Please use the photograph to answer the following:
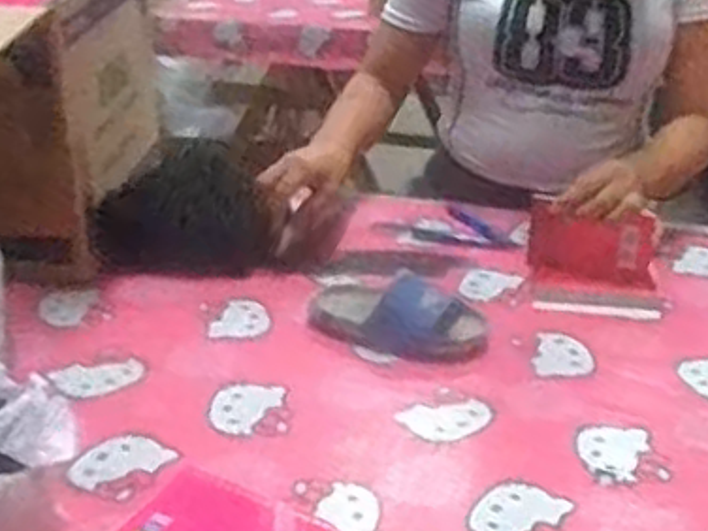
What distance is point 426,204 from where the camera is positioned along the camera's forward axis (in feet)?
4.65

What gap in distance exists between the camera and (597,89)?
4.273 ft

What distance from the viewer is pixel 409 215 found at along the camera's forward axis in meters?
1.38

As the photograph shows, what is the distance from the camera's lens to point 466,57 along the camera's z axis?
1371 millimetres

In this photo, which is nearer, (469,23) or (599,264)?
(599,264)

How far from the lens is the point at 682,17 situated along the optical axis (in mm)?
1310

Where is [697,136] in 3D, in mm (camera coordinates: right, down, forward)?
(419, -157, 1289)

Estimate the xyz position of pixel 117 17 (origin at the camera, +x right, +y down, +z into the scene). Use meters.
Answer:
(-0.265, -0.280, 1.212)

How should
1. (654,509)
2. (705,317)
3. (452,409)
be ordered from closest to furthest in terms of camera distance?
1. (654,509)
2. (452,409)
3. (705,317)

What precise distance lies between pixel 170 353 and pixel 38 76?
30.0 centimetres

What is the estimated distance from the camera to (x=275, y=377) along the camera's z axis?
3.400ft

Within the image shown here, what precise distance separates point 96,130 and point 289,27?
116.0 centimetres

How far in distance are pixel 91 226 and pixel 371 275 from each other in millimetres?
309

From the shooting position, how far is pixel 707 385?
101.4 centimetres

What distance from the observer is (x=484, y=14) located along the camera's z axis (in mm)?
1308

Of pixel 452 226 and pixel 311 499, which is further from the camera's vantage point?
pixel 452 226

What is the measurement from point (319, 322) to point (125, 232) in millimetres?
257

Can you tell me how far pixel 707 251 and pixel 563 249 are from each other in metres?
0.23

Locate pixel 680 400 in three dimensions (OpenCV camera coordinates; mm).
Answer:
(302, 123, 1000)

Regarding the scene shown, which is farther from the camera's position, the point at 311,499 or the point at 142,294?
the point at 142,294

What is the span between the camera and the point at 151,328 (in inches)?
44.14

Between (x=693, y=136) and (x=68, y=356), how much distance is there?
0.76 meters

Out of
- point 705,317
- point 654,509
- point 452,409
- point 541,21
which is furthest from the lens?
point 541,21
